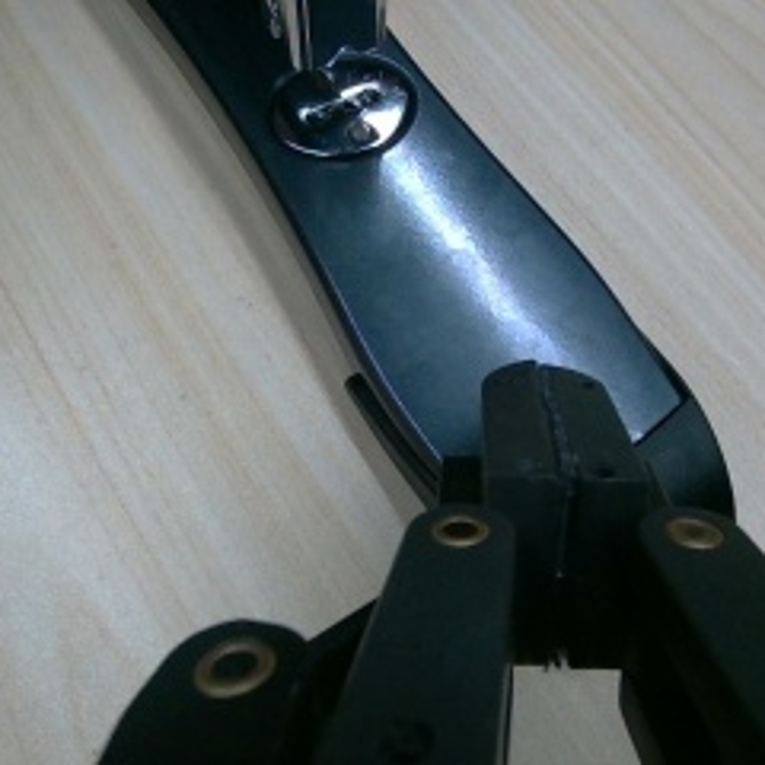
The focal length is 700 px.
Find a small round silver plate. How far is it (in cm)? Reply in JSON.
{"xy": [345, 103], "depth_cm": 13.4}
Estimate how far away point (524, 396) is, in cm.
8.9
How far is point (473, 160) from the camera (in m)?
0.135
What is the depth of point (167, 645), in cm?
11.2
